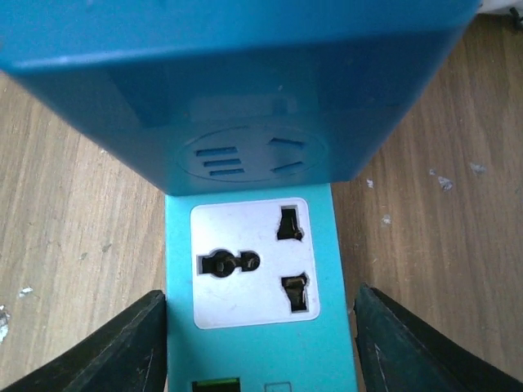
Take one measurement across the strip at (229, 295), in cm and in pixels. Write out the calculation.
Real span ≈ 4.7 cm
Opposite edges: (167, 300), (343, 287)
Span in the image = √((343 - 167)² + (300 - 287)²) = 176 px
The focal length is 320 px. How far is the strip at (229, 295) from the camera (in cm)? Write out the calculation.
Distance = focal length × real span / span in the image = 320 × 4.7 / 176 = 8.5 cm
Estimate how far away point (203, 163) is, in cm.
6.9
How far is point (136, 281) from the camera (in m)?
0.116
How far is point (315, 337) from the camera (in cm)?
8.3
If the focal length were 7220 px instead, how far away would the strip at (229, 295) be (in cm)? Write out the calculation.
Distance = focal length × real span / span in the image = 7220 × 4.7 / 176 = 192.8 cm
